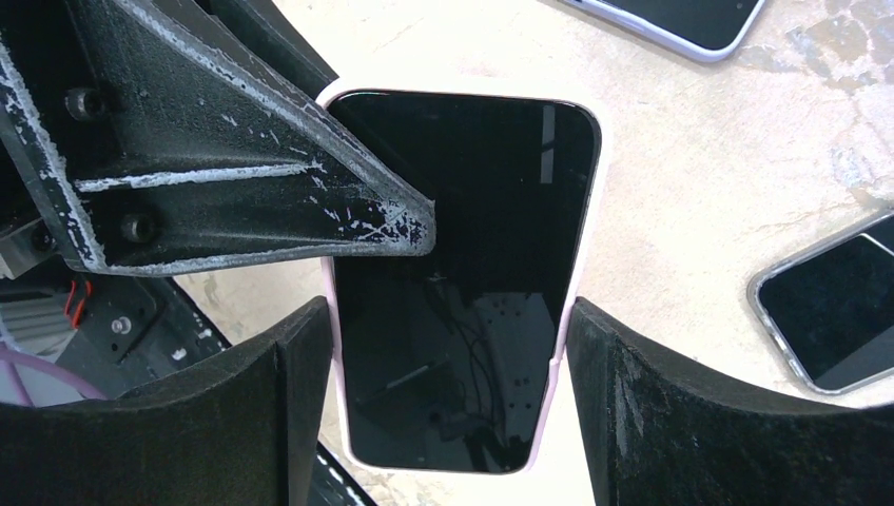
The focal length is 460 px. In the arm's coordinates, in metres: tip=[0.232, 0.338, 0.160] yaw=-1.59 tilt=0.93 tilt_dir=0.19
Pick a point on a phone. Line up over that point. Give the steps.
Phone: pixel (464, 264)
Going straight down, the gripper lands at: (450, 307)
Gap right in the image ≈ 0.010 m
Gap up in the image ≈ 0.014 m
Image right, in the arm's axes = (cos(yaw), sin(yaw)) = (cos(-1.59), sin(-1.59)) = (-0.019, -1.000)
Image up, in the arm's axes = (-sin(yaw), cos(yaw)) = (1.000, -0.019)
Move = gap right × image right + gap up × image up = 0.010 × (-0.019, -1.000) + 0.014 × (1.000, -0.019) = (0.014, -0.010) m
Target = tip + move = (0.232, 0.338) + (0.014, -0.010) = (0.246, 0.328) m
Length of the move = √(0.014² + (-0.010)²) = 0.017 m
Lined up to begin with (within 0.02 m)? 0.017 < 0.02, so yes
